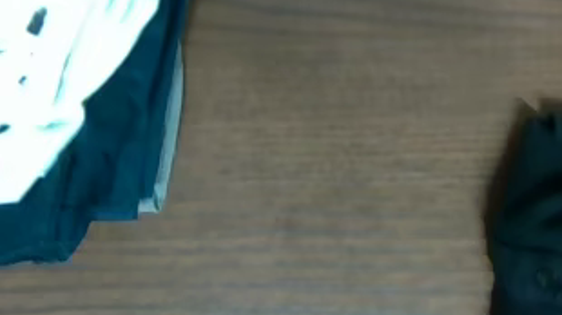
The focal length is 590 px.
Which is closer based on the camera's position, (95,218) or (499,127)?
(95,218)

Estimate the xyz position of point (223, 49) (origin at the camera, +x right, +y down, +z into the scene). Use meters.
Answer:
(-0.034, -0.069, 0.392)

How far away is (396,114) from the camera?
38.0 cm

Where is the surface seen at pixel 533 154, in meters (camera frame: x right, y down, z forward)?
(0.159, -0.002, 0.350)

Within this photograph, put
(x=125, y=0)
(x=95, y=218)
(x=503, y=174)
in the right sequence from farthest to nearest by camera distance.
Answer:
(x=503, y=174) → (x=95, y=218) → (x=125, y=0)

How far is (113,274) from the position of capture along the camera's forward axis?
0.372 metres

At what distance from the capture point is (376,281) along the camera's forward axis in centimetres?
36.4

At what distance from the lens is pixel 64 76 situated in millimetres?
287

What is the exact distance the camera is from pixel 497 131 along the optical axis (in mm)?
376

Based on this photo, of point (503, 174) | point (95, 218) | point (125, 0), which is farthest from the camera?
point (503, 174)

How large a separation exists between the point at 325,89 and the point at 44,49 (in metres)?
0.169

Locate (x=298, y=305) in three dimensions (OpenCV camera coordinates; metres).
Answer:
(0.012, 0.090, 0.364)

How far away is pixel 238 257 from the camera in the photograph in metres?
0.370

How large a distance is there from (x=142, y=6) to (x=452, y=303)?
24.5 centimetres

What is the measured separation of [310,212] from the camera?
372 millimetres

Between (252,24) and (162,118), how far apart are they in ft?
0.295

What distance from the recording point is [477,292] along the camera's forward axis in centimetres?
35.9

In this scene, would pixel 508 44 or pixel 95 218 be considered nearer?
pixel 95 218

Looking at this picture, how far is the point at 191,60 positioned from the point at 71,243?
13.3 centimetres

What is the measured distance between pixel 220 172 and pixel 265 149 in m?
0.031

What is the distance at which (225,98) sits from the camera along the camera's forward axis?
38.6 centimetres

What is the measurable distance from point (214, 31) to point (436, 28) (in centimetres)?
14.6
